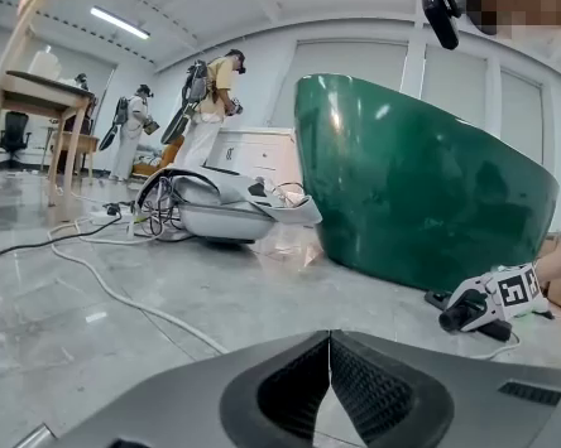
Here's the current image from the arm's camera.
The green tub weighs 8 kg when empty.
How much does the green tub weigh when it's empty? The green tub weighs 8 kg when empty.
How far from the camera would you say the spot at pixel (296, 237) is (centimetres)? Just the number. 101.3
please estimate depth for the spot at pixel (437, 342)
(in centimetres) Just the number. 24.1
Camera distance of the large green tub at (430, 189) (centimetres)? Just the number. 43.7
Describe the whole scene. The view is from low down in a bright room with a shiny grey floor and pale walls, with a gripper's jaws at the bottom edge. A glossy green tub stands on the right, and a white object with tangled cables lies on the floor beside it. In the background on the left, people in caps and backpack gear stand near wooden furniture.
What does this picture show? It shows a floor-level view past a gripper's jaws of a green tub, a white device with cables, and people wearing backpack gear in a bright room.
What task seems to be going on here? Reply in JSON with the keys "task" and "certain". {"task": "people with backpack gear appear to be working with or testing hand-held grippers", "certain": false}
